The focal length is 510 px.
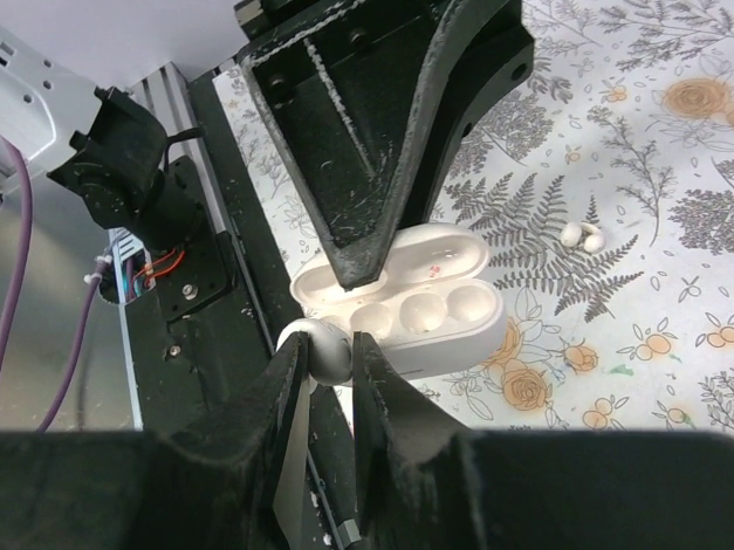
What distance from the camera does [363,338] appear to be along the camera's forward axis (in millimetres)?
136

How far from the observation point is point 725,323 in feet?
1.014

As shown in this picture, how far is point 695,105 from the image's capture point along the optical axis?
385mm

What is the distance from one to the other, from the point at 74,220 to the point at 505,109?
0.487 meters

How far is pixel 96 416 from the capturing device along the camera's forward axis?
0.420 meters

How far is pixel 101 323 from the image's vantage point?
1.550ft

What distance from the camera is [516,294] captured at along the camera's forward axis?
35.8 centimetres

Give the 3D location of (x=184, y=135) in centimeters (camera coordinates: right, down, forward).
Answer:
(-19.6, -14.9, 52.8)

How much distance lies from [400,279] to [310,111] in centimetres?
6.3

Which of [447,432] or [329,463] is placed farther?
[329,463]

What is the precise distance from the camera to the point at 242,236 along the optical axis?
47.6cm

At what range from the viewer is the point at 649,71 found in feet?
1.353

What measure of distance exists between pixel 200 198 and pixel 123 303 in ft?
0.423

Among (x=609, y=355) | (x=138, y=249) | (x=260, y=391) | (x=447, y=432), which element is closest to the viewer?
(x=447, y=432)

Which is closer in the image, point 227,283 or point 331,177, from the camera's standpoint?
point 331,177

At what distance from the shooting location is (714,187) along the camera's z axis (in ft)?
1.151

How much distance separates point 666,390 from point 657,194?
5.43 inches

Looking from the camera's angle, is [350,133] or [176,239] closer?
[350,133]

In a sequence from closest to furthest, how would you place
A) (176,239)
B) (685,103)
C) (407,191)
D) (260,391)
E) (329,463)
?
(260,391) → (407,191) → (329,463) → (685,103) → (176,239)

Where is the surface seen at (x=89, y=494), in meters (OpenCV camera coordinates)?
(-0.017, 0.014, 0.030)

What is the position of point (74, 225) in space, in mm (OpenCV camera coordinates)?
(-343, -58, 568)

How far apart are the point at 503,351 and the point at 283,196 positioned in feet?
0.822

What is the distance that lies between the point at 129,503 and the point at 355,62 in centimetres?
16.4
